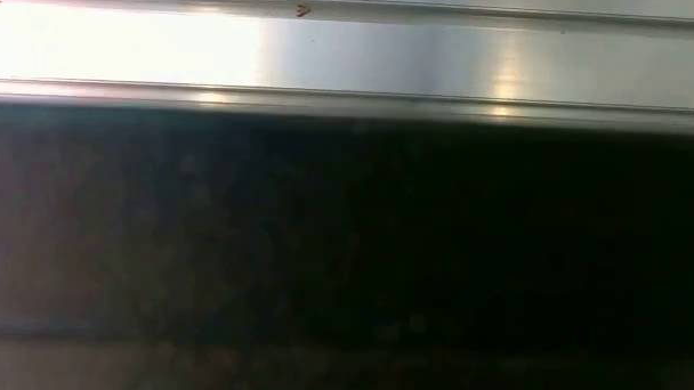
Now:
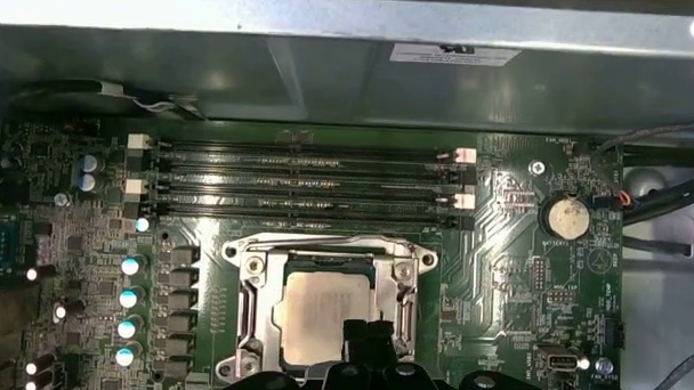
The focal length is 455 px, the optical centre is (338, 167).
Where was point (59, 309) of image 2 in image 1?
out of view
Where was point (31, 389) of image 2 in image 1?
out of view
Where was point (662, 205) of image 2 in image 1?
out of view
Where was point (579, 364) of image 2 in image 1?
out of view
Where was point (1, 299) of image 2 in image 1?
out of view
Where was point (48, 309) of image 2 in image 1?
out of view
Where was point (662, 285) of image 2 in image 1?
out of view
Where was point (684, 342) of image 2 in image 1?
out of view
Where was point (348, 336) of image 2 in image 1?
out of view
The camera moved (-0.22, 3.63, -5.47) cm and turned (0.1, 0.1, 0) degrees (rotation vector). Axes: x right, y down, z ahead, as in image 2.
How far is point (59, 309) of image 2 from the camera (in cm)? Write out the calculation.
Same point in image 1: out of view, so can't triangulate
Estimated depth ≈ 20.1 cm
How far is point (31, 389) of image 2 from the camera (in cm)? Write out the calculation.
Same point in image 1: out of view, so can't triangulate
Estimated depth ≈ 19.9 cm
